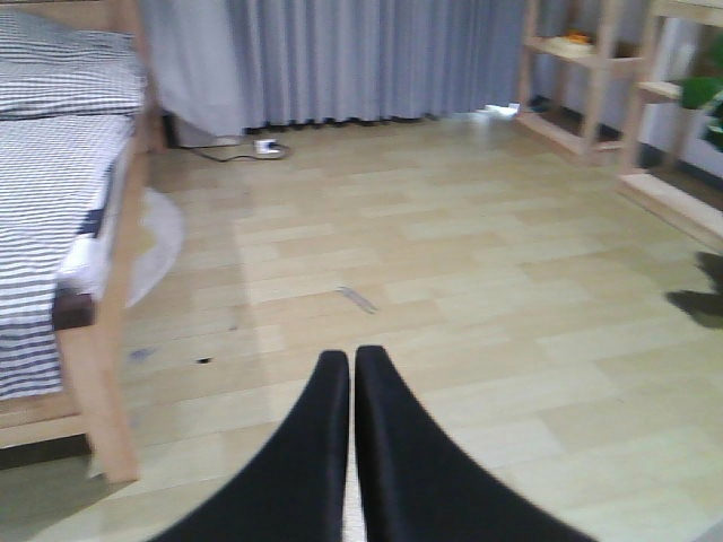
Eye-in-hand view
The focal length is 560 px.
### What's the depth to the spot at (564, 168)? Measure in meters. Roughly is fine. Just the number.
2.8

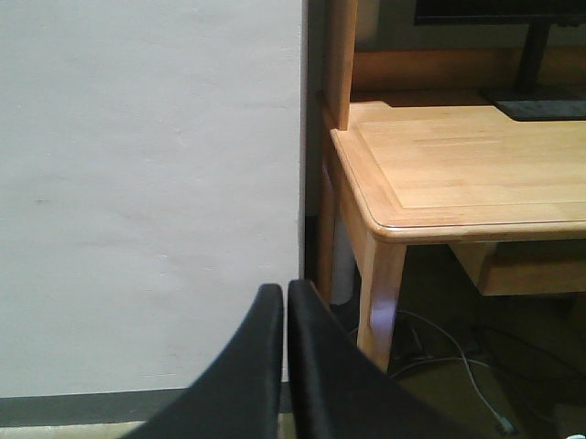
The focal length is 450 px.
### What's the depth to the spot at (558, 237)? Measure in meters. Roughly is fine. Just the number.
0.5

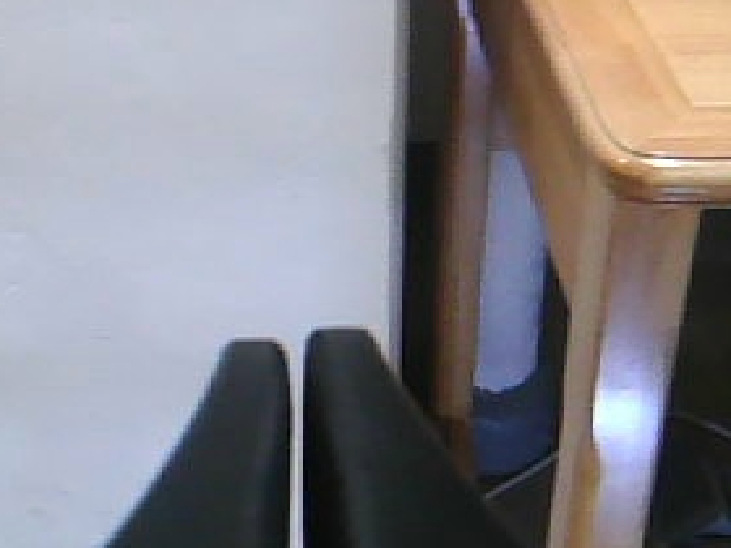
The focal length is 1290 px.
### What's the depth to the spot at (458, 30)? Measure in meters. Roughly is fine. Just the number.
1.0

